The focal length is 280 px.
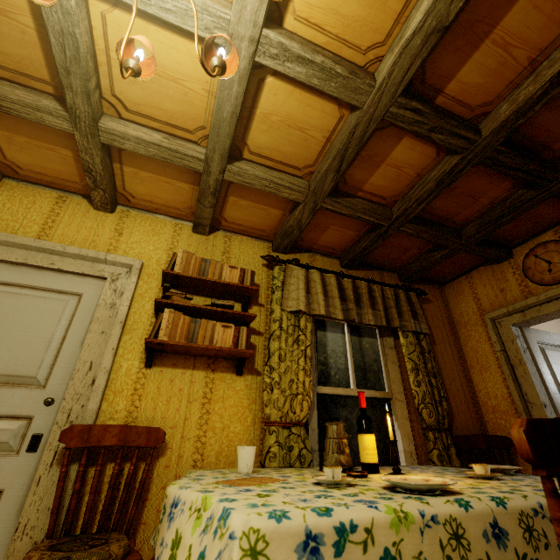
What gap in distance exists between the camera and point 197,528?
2.94 ft

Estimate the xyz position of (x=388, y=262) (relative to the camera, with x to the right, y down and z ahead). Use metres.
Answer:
(1.32, -0.21, 3.39)

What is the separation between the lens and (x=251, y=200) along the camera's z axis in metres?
2.54

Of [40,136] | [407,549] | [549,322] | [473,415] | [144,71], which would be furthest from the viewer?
[549,322]

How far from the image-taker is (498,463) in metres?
2.81

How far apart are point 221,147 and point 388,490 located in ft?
6.96

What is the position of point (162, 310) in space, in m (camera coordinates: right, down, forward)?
(-0.92, 0.24, 2.19)

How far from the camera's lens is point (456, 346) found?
3.36m

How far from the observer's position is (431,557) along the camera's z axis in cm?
84

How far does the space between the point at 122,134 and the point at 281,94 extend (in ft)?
3.58

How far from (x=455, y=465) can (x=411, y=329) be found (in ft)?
4.00

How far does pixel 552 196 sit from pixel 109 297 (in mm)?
3650

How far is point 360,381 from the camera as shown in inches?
108

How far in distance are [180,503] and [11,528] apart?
1292mm

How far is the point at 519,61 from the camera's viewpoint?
1.58 metres

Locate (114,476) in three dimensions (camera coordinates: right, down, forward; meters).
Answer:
(-0.95, 1.13, 1.61)

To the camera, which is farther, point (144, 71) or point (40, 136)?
point (40, 136)

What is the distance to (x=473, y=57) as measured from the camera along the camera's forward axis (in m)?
1.57

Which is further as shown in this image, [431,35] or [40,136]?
[40,136]

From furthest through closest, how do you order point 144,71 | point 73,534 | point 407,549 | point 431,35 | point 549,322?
1. point 549,322
2. point 73,534
3. point 431,35
4. point 144,71
5. point 407,549

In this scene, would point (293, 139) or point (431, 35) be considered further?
point (293, 139)

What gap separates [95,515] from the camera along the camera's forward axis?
64.1 inches

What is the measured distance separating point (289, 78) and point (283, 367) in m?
2.01
